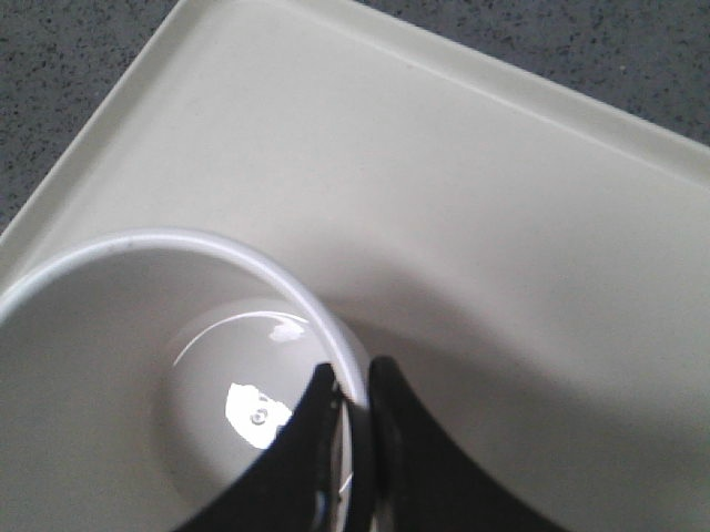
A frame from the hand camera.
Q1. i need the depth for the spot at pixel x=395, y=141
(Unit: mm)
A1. 222 mm.

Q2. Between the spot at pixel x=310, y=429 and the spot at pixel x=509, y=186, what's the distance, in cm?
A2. 15 cm.

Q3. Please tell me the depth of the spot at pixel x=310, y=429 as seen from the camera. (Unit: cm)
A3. 9 cm.

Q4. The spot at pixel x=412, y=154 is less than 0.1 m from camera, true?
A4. No.

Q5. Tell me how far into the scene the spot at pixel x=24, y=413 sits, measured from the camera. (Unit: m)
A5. 0.13 m.

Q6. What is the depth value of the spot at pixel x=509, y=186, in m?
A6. 0.21 m.

